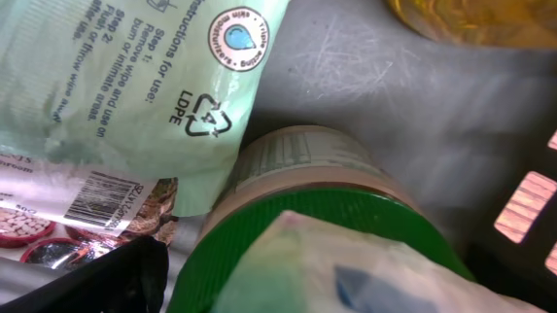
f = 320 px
### lateral offset of the pale wrapper @ column 326, row 273 from the gripper fingers? Give it in cm. Number only. Use signs: + is right.
0.3

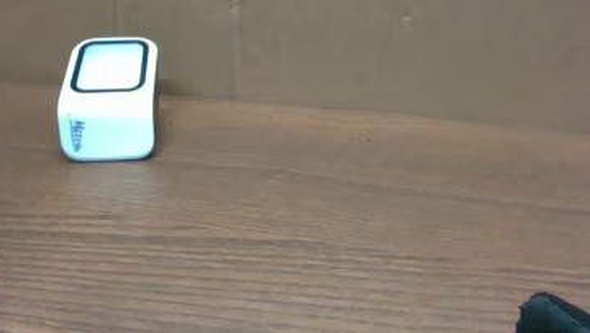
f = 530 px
### lateral offset of the scanner from the gripper fingers? Give it in cm. Number only. Use signs: + is right.
-14.9

